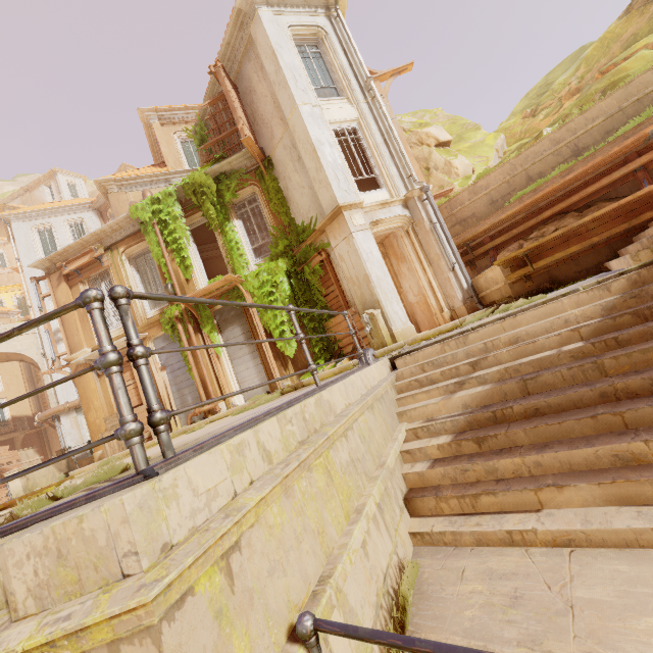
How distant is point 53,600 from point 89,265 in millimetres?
16444

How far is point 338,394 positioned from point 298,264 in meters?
9.04

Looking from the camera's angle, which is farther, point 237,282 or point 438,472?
point 237,282

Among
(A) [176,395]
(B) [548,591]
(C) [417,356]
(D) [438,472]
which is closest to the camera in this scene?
(B) [548,591]

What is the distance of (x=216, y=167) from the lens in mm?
12719

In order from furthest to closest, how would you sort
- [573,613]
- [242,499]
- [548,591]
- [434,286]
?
[434,286]
[548,591]
[573,613]
[242,499]

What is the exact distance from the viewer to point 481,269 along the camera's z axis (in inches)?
473

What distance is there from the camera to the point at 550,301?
4961 mm

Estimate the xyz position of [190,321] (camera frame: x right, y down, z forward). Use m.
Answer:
(-5.25, -0.18, 12.59)

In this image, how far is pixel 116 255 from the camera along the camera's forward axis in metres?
14.1

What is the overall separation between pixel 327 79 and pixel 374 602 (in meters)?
14.7

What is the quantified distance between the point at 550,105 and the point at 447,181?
35.7 feet

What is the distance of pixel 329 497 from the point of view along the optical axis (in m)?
2.43

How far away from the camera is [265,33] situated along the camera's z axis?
11094mm

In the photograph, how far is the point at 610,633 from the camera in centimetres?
198

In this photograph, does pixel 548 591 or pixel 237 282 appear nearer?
pixel 548 591

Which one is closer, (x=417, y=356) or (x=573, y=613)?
(x=573, y=613)

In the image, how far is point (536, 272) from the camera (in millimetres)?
8234

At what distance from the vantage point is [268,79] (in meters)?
11.7

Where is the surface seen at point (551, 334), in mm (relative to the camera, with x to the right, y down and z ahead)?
(3071, 104, 4457)

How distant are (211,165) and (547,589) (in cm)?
1452

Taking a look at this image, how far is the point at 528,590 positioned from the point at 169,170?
67.4 ft

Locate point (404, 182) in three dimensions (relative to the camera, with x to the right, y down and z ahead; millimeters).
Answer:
(2680, -4957, 11211)
